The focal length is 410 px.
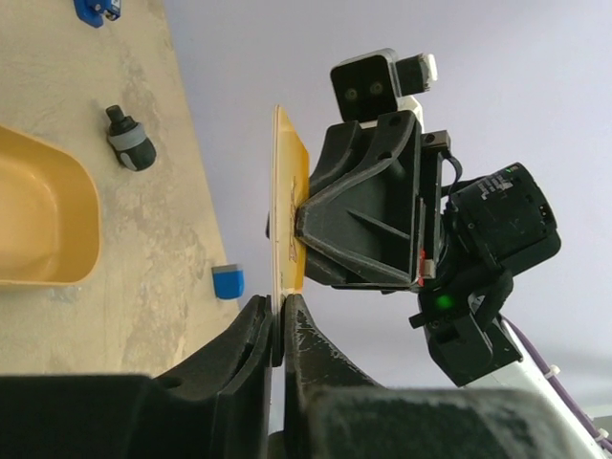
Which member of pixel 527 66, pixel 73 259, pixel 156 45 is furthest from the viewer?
pixel 527 66

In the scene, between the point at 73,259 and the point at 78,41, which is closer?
the point at 73,259

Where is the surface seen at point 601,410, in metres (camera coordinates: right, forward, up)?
(0.577, 0.800, -0.355)

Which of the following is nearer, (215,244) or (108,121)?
(108,121)

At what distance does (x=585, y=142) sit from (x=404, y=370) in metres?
0.482

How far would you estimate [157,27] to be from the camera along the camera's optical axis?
575 millimetres

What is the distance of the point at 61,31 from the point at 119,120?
0.300ft

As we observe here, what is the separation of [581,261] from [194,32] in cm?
74.1

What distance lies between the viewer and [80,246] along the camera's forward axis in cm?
32.4

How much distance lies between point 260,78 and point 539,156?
0.458 meters

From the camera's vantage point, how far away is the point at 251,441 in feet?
0.206

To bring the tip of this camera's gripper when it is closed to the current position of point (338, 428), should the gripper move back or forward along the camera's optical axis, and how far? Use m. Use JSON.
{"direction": "back", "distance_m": 0.117}

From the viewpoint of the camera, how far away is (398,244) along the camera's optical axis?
21.6 cm

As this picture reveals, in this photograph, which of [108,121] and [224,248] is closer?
[108,121]

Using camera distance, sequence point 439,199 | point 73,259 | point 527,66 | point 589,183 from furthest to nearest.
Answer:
1. point 589,183
2. point 527,66
3. point 73,259
4. point 439,199

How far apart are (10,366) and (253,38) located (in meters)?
0.534

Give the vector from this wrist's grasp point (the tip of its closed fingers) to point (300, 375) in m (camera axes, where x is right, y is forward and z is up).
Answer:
(0.009, -0.071, -0.001)

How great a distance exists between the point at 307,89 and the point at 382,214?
18.37 inches

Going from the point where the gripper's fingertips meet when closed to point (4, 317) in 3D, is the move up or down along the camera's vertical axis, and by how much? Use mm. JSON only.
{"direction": "down", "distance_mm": 35}

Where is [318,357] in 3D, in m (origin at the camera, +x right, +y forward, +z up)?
(0.003, 0.086, -0.027)

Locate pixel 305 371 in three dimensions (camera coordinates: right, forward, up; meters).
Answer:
(0.000, 0.078, -0.027)

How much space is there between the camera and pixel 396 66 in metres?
0.266

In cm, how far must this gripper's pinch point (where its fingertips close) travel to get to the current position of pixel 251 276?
60.2

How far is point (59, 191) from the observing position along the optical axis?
1.075 ft

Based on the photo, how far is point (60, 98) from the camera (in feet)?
1.202

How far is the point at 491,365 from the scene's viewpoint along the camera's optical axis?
0.312m

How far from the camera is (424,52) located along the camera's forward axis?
612mm
